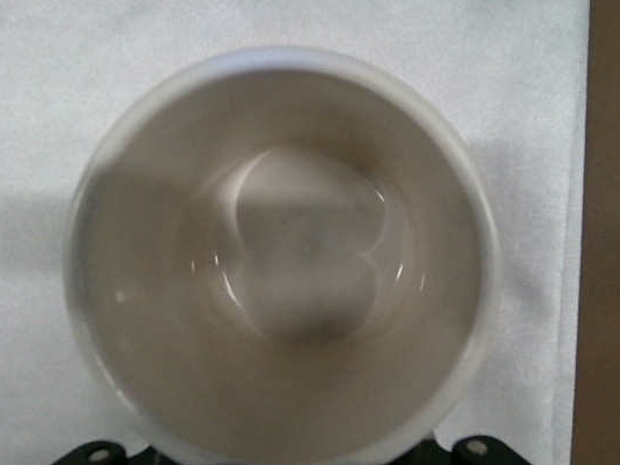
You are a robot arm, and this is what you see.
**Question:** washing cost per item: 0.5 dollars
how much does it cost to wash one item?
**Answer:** 0.5 dollars

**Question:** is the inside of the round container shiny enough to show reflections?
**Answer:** yes, it is

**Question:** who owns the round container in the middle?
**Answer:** i can't tell who owns it from the photo.

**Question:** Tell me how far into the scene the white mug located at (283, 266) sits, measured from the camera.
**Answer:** 17.4 centimeters

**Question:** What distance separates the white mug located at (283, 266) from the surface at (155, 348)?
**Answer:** 7.0 centimeters

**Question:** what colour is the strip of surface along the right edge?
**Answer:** brown

